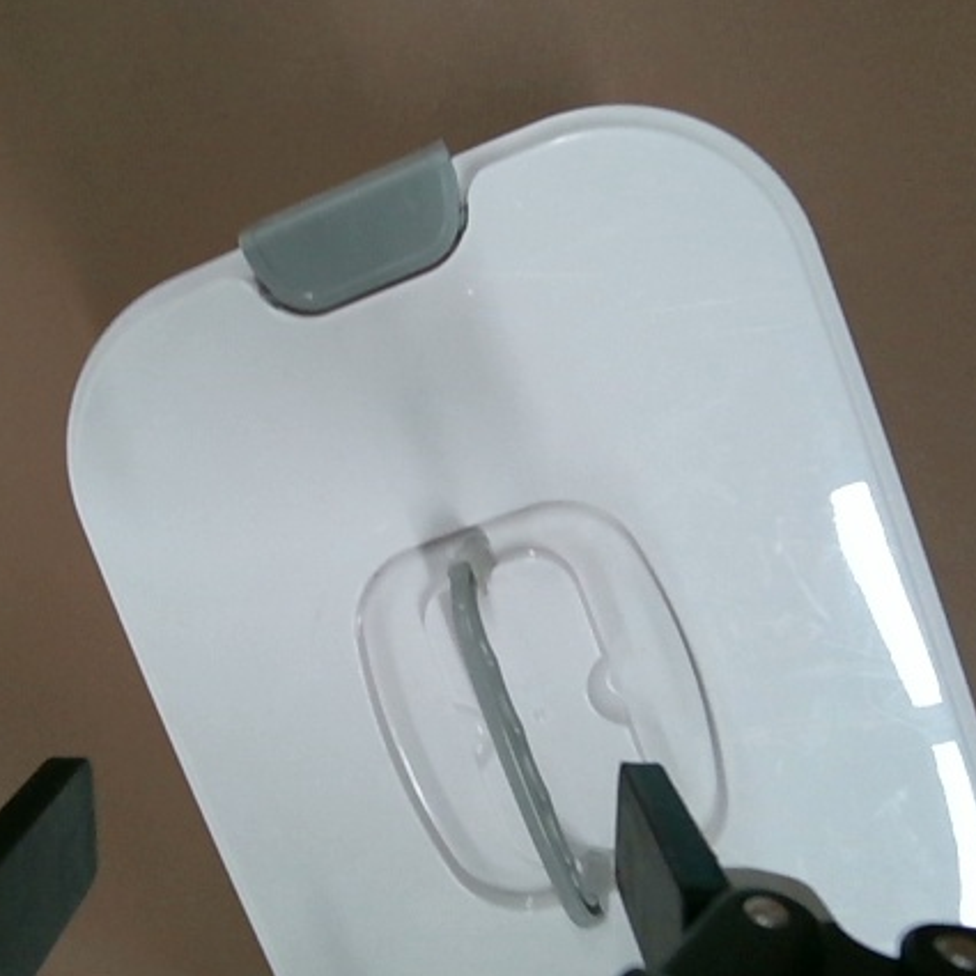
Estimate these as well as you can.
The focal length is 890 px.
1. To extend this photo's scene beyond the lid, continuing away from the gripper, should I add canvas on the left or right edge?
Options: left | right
right
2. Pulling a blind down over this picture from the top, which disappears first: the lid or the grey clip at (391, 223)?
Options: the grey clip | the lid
the grey clip
